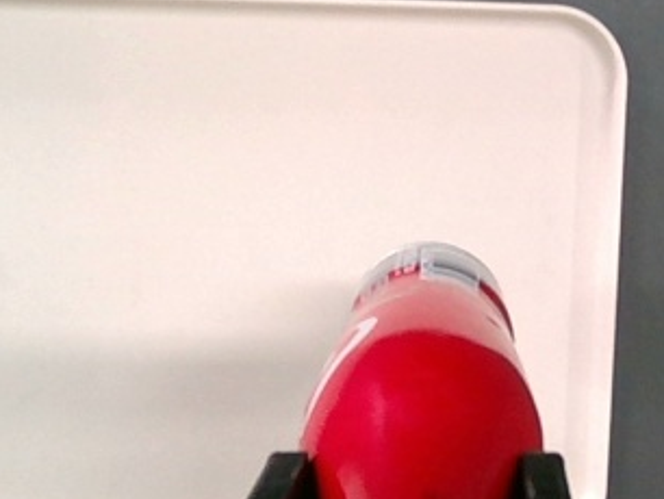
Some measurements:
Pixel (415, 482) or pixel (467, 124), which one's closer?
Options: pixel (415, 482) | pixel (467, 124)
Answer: pixel (415, 482)
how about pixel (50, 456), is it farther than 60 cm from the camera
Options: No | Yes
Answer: No
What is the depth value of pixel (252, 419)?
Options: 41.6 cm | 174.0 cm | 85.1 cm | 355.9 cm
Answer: 41.6 cm
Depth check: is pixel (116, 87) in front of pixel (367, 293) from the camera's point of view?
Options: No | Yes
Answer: No
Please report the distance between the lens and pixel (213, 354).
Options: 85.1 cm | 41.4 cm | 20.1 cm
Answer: 41.4 cm
